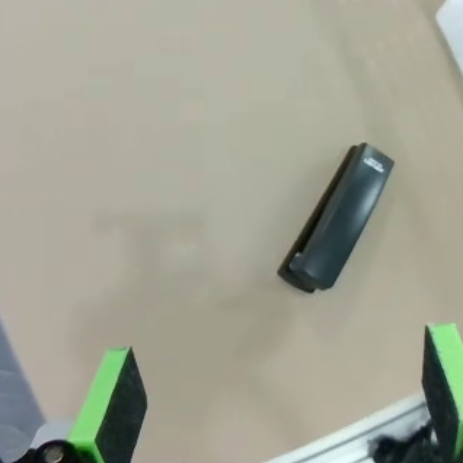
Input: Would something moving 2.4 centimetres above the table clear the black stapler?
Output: No
